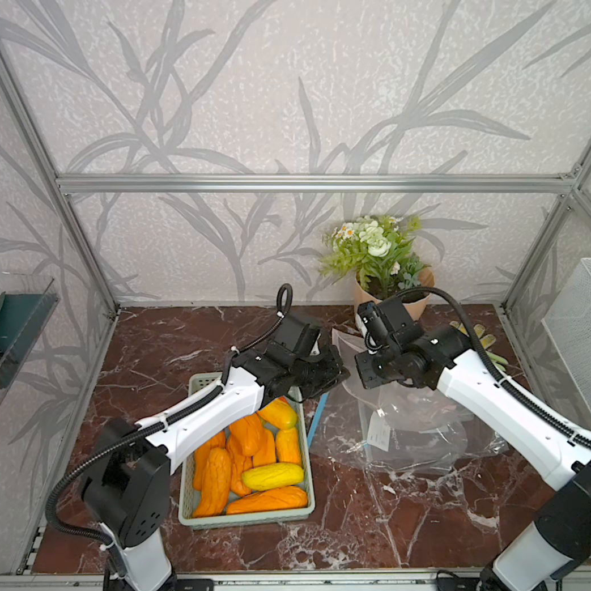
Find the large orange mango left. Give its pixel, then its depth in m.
(216, 481), 0.809 m
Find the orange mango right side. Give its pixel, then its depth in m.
(288, 439), 0.907 m
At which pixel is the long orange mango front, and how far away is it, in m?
(274, 498), 0.820 m
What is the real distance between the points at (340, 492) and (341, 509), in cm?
3.7
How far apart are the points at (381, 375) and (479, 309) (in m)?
0.672
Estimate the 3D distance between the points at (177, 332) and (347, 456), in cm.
58.0
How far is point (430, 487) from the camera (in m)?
0.887
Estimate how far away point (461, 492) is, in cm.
88.3
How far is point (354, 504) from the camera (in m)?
0.869
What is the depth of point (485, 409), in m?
0.516
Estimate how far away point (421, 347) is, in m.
0.555
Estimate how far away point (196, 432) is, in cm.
50.8
